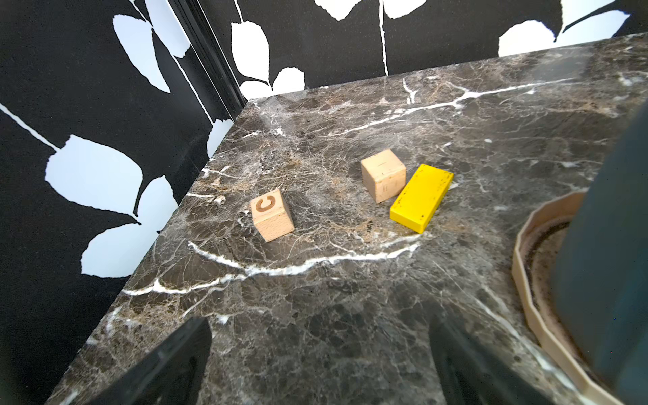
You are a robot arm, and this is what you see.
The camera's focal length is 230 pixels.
The fingertips would come level with the yellow block after a forward move of 10.0 centimetres.
Measured against the claw, the yellow block lies right.
